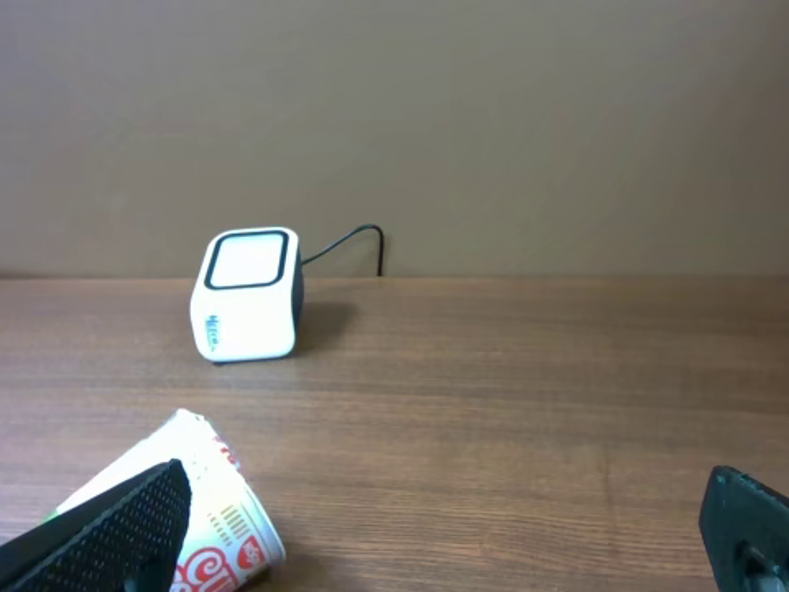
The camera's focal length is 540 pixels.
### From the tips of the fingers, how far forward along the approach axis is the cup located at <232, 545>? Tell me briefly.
0.10m along the approach axis.

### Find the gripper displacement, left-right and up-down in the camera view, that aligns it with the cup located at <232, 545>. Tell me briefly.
Correction is 0.10m left and 0.13m down.

